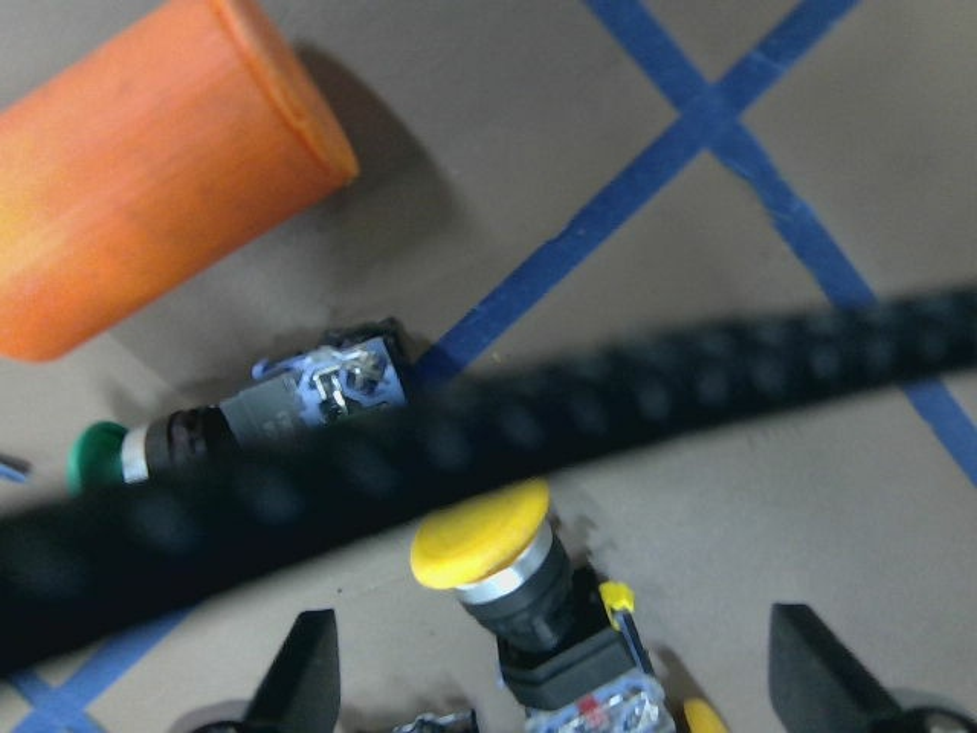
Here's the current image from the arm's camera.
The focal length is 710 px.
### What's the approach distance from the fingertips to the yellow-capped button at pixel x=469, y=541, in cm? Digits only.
0.7

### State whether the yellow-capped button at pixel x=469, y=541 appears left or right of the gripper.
left

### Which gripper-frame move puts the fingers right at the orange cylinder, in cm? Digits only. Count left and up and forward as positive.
6.6, 10.3, -2.4

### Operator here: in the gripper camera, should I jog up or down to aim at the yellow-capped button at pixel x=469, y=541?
up

